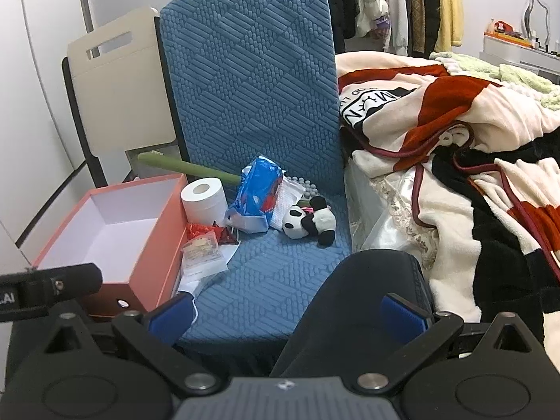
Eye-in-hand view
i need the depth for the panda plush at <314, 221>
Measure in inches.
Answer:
23
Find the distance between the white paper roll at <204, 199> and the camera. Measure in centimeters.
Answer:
57
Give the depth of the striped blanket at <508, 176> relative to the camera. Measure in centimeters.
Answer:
33
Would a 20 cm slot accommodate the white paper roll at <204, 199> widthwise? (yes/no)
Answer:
yes
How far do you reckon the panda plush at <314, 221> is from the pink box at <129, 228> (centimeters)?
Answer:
50
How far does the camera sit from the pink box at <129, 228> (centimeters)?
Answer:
69
